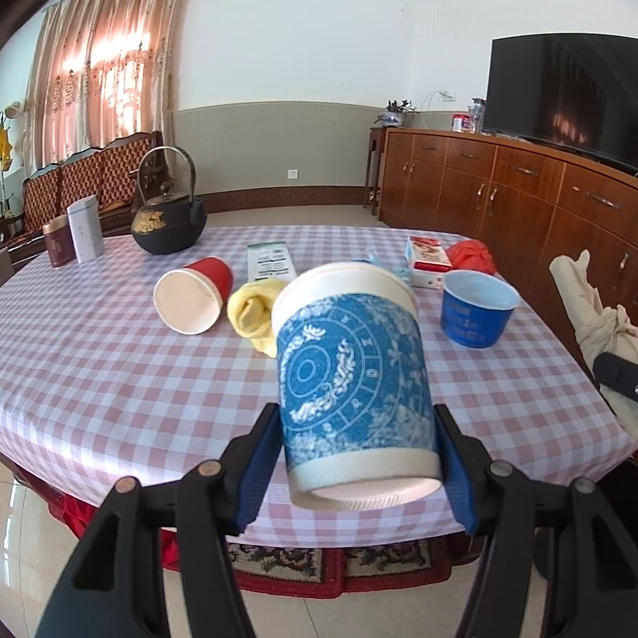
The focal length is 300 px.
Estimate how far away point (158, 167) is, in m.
1.739
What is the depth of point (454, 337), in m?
0.294
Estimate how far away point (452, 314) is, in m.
0.283
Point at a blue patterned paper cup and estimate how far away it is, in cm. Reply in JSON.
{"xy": [352, 381], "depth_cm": 9.1}
